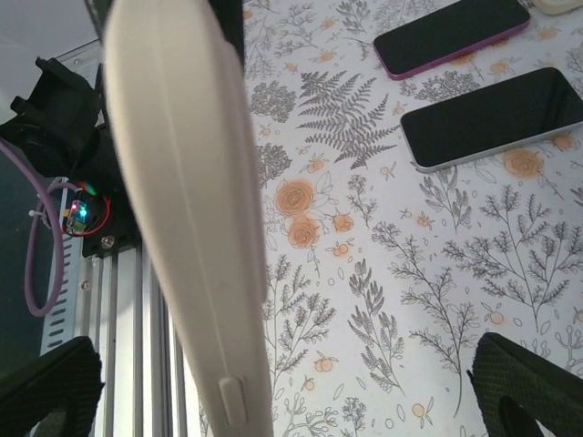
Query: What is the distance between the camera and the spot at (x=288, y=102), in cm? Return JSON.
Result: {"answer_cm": 45.3}
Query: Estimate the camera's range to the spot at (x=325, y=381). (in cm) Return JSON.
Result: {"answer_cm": 30.6}
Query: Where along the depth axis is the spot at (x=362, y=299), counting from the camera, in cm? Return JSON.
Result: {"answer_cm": 32.7}
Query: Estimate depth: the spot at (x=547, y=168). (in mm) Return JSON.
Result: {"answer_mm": 333}
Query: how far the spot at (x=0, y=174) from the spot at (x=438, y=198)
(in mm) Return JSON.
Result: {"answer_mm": 581}
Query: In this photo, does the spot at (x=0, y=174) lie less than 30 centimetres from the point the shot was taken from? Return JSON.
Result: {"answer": false}
